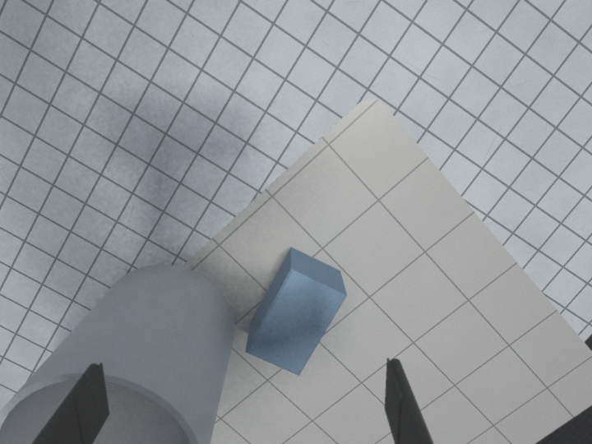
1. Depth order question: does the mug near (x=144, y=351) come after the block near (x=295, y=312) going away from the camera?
no
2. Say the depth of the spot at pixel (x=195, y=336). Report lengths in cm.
~22.6 cm
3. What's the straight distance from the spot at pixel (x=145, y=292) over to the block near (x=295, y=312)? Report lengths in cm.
~8.1 cm
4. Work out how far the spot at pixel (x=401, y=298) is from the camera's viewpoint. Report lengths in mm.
~288 mm
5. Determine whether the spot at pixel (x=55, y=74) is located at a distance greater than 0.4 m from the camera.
no
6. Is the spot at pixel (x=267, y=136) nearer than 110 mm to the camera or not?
no
